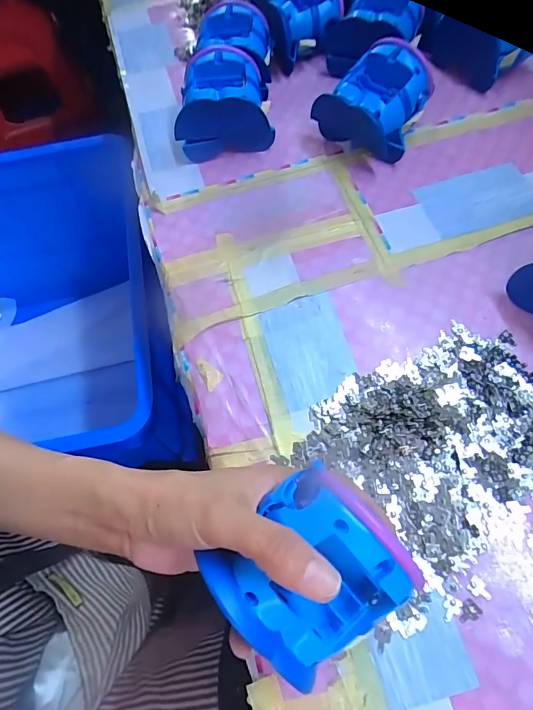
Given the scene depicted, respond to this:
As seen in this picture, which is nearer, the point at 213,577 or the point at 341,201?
the point at 213,577

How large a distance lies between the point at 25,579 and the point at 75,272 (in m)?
0.683

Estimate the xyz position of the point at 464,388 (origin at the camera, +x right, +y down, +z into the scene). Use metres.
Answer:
(0.153, 0.026, 0.321)

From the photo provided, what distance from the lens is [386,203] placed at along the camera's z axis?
1.372ft

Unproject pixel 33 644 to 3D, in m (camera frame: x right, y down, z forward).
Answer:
(-0.189, 0.236, 0.338)

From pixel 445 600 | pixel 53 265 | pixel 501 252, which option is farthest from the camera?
pixel 53 265

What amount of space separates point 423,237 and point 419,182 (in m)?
0.077

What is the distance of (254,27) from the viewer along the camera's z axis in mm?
520

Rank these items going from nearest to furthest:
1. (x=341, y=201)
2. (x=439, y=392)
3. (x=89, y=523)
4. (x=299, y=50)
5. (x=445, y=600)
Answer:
(x=89, y=523) < (x=445, y=600) < (x=439, y=392) < (x=341, y=201) < (x=299, y=50)

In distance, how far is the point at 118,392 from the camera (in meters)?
0.836

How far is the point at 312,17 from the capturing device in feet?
1.759

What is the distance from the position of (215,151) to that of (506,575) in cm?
47.0

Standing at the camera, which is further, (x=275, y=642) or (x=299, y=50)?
(x=299, y=50)

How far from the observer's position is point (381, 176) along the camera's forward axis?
441 mm

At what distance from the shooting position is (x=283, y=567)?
0.180 metres

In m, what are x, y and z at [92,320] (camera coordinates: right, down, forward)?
(-0.373, -0.073, 0.889)

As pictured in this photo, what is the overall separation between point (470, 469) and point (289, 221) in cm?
27.4

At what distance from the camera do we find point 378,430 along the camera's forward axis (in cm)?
30.7

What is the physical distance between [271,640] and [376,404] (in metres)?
0.178

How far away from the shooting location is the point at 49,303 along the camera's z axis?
0.950m

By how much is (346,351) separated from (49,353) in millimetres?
739

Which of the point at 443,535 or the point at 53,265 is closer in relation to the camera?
the point at 443,535

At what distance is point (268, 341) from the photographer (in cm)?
35.1
